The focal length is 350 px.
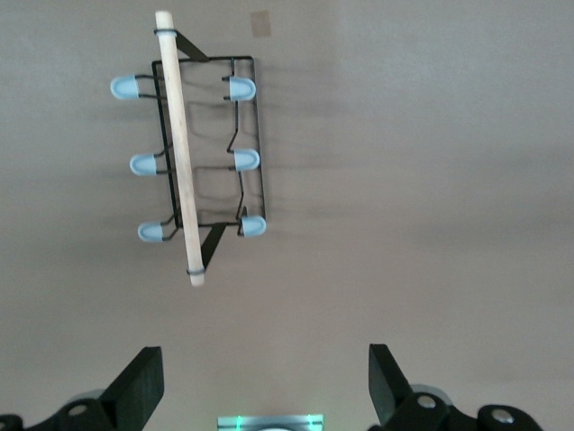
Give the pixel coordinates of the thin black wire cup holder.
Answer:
(201, 152)

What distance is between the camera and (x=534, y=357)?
0.61 meters

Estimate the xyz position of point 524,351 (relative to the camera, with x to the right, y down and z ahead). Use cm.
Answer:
(41.8, 23.8, 60.3)

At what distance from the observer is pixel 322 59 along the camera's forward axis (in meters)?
0.46

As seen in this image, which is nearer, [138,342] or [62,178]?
[62,178]

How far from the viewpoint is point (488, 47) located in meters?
0.46

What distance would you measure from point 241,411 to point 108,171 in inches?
18.21

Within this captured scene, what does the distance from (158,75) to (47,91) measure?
0.15 m

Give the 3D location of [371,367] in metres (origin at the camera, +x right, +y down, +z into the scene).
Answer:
(0.035, 0.063, 0.143)

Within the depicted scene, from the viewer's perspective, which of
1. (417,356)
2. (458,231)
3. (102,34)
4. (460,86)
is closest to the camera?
(102,34)

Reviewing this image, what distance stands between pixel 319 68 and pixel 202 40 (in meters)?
0.16

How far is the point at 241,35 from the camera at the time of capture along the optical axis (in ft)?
1.48

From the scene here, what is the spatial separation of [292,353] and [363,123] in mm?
388

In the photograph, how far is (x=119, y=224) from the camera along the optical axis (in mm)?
513

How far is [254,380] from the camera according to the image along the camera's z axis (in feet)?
1.96

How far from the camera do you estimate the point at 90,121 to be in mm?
472

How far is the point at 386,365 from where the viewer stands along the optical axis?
0.13 m

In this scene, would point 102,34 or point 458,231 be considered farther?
point 458,231
